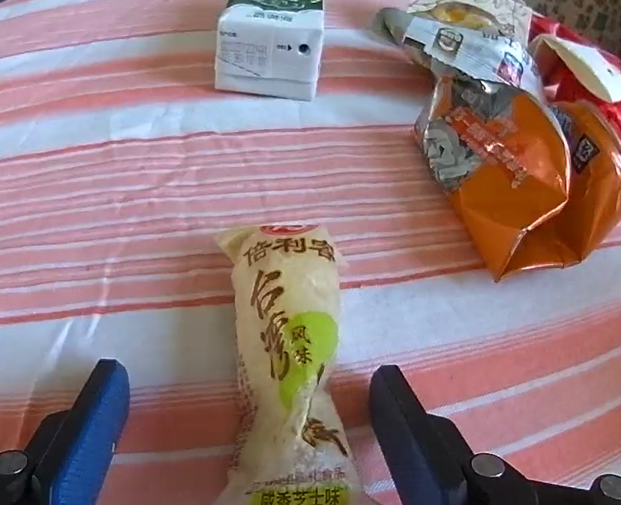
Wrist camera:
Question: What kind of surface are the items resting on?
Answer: They are resting on a pink and white striped cloth.

Question: How much distance lies between point [529, 326] and point [77, 42], point to point? Answer in cm.
Answer: Roughly 27.2 cm

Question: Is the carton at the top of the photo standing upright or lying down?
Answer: Lying down

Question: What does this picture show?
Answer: A gripper reaches toward a wrapped snack stick on a striped cloth, with a small carton and shiny snack packets farther back.

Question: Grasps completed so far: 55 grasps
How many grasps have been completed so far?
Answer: 55 grasps

